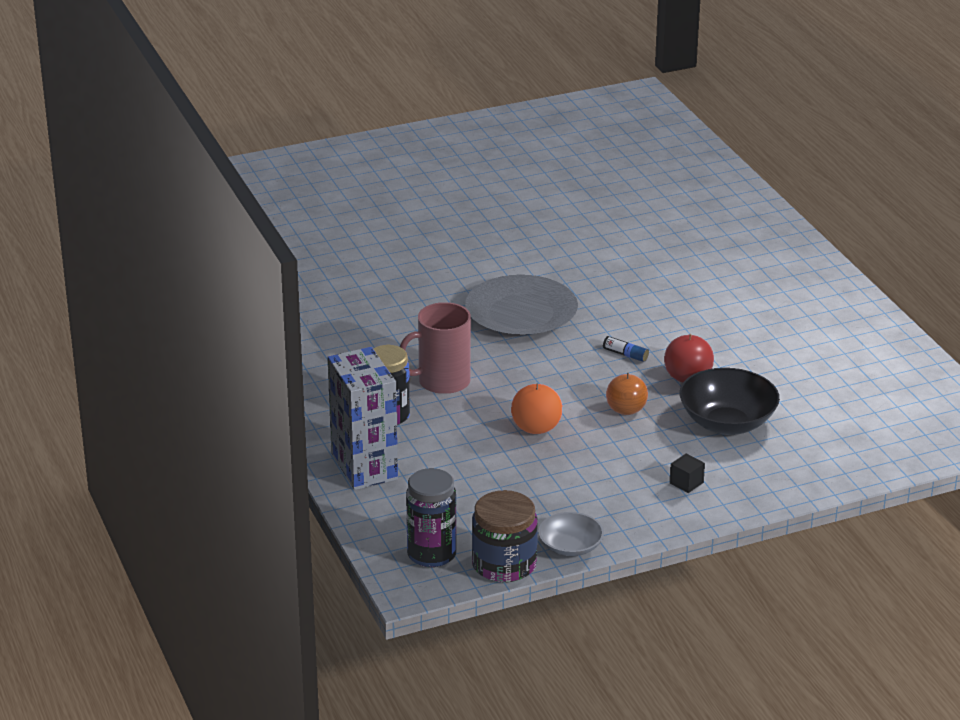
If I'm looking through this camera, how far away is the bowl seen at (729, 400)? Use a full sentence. Along the camera's viewing axis, the bowl seen at (729, 400) is 346 cm out.
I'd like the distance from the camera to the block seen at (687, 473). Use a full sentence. Looking through the camera, the block seen at (687, 473) is about 326 cm away.
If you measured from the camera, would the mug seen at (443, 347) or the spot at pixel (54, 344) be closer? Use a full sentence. Measured from the camera, the closer of the mug seen at (443, 347) and the spot at pixel (54, 344) is the mug seen at (443, 347).
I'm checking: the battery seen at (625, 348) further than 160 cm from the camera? yep
